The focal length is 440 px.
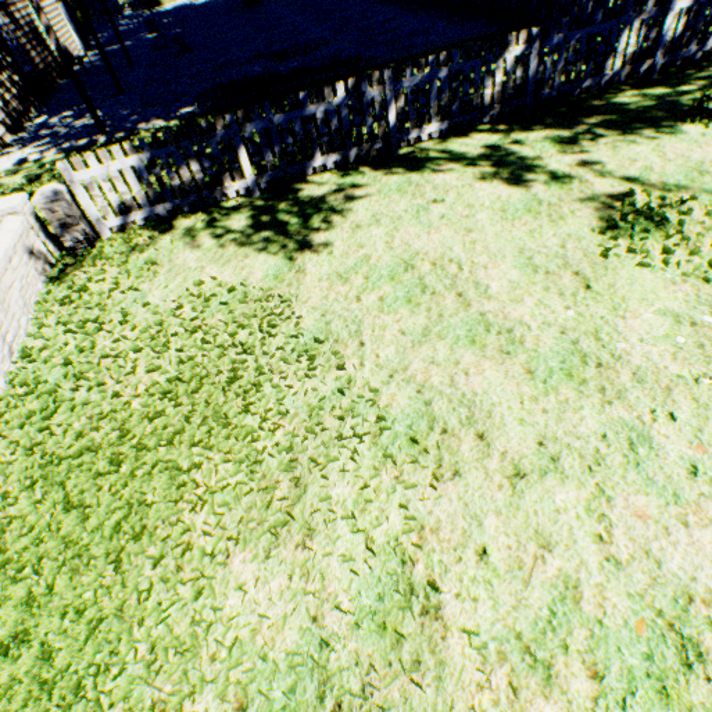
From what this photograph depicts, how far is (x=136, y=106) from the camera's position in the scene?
1296 cm

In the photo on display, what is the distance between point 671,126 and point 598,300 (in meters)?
4.31

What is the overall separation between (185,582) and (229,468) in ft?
2.93

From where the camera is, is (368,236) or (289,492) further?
(368,236)

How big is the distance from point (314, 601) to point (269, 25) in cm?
2326

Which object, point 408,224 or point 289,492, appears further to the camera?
point 408,224

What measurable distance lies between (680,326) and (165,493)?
4.70 meters

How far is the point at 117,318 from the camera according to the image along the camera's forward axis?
553 cm

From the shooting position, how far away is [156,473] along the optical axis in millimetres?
3802

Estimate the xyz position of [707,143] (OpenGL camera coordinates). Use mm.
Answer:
(4850, 2952, -6140)

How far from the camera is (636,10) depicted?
7.18 meters

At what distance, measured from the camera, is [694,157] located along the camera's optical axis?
595cm

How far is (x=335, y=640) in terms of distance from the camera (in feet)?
9.05

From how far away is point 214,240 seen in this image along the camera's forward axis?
650 centimetres

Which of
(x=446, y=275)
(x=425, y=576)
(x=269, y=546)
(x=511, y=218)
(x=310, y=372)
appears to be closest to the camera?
(x=425, y=576)

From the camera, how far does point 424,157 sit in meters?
7.29

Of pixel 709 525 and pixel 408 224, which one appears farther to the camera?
pixel 408 224

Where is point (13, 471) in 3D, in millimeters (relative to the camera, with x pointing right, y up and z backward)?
(-3210, -1068, -4124)

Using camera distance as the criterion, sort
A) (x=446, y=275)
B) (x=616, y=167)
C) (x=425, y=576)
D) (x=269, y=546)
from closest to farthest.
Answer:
(x=425, y=576) < (x=269, y=546) < (x=446, y=275) < (x=616, y=167)

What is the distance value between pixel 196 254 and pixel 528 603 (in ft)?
18.7

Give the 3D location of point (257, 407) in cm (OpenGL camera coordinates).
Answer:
(-92, -47, -414)

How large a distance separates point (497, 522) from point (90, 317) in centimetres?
533

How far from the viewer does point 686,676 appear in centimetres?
249
